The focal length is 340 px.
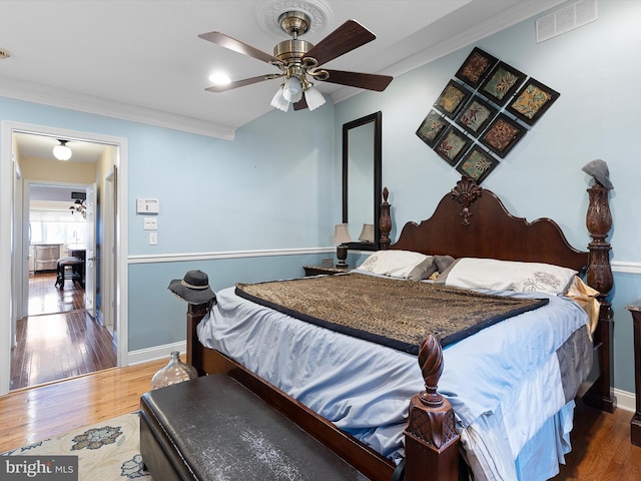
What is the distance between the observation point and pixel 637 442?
1.93m

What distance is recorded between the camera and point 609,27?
93.7 inches

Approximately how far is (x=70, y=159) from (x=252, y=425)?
560cm

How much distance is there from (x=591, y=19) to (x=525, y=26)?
1.52 ft

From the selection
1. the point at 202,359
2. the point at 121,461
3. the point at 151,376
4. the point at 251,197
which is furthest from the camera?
the point at 251,197

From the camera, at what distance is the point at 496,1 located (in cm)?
271

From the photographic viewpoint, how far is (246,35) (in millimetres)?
2072

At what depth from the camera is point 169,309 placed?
11.0 ft

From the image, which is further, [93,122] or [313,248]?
[313,248]

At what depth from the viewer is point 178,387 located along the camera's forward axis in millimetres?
1716

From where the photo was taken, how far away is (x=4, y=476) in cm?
166

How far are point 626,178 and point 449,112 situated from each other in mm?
1532

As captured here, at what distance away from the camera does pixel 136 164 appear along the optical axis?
3.14 m

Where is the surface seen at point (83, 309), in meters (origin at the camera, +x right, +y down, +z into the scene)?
(-3.74, 1.08, 5.37)

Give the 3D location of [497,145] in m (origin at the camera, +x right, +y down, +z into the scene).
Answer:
(1.55, -0.83, 2.97)

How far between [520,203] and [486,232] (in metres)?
0.35

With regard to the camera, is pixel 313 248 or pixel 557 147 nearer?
pixel 557 147

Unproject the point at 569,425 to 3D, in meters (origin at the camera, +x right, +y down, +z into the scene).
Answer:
(1.21, 0.90, 1.66)

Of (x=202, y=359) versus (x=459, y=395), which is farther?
(x=202, y=359)

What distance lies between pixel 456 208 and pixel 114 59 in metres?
2.94

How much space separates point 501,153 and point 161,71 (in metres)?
2.78

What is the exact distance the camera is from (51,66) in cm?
233

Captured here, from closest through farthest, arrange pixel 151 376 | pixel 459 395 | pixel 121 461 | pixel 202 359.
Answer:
pixel 459 395
pixel 121 461
pixel 202 359
pixel 151 376
